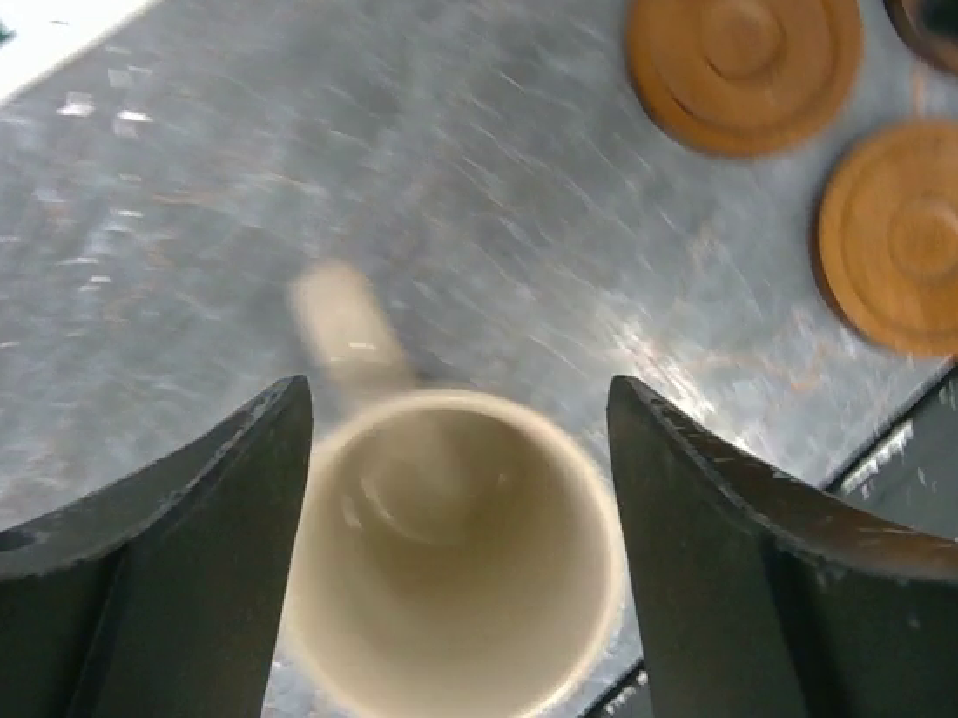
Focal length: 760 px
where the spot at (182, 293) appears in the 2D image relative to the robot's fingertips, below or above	above
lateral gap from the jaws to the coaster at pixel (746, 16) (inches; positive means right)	5
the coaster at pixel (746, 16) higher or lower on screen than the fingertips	higher
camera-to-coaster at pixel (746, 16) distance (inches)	13
